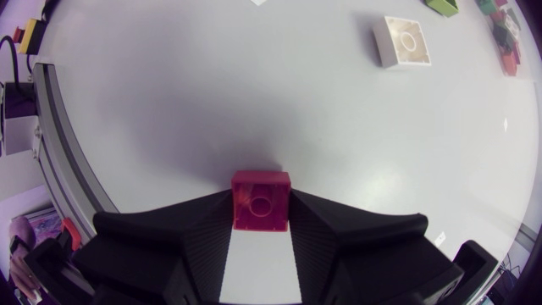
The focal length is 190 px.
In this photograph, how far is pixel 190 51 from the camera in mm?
115

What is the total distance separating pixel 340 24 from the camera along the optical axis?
0.343 ft

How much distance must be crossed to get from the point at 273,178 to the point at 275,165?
2.1 cm

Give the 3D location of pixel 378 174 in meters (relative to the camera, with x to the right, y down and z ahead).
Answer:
(0.080, 0.022, 0.116)

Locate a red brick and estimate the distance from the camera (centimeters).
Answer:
[261,201], 9.9 centimeters

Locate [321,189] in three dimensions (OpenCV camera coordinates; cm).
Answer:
(3.8, 3.1, 12.0)

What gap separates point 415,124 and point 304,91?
3.47 inches

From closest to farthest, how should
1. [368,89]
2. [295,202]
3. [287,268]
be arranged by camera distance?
[295,202]
[368,89]
[287,268]

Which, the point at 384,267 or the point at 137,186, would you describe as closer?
the point at 384,267

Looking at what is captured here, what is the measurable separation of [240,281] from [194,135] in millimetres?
131

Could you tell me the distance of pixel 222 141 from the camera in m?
0.121

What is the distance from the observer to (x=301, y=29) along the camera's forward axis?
10.8 centimetres

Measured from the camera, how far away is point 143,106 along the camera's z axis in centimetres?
12.3

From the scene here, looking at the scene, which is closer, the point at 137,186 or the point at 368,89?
the point at 368,89

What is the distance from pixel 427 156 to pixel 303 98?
11.0 cm

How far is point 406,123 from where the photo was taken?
109 millimetres

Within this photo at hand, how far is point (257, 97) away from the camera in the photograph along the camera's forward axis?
0.116 metres

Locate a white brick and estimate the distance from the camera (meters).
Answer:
(404, 41), 0.083 meters

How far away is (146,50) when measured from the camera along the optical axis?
11.7 centimetres
